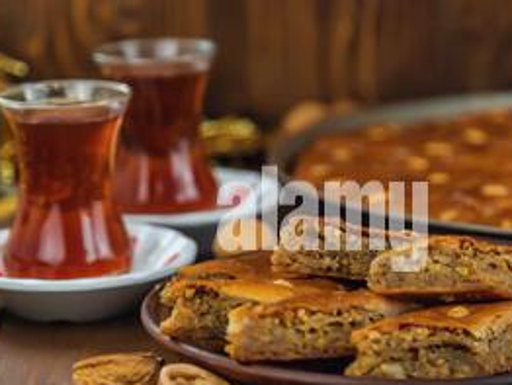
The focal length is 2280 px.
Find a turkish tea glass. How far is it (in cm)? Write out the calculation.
Pixel: (65, 178)
Edges: (65, 81), (67, 278)
Apparent size = √((67 - 65)² + (278 - 81)²) = 197 px
Real size ≈ 9.2 cm
Distance = focal length × real size / apparent size = 2280 × 9.2 / 197 = 106.5 cm
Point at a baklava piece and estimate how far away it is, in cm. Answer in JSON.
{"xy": [471, 274], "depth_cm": 93.6}
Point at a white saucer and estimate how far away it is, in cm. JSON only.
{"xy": [79, 290], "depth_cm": 104.2}
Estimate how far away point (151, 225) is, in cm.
114.7
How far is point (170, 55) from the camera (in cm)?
120.6
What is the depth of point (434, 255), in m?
0.932
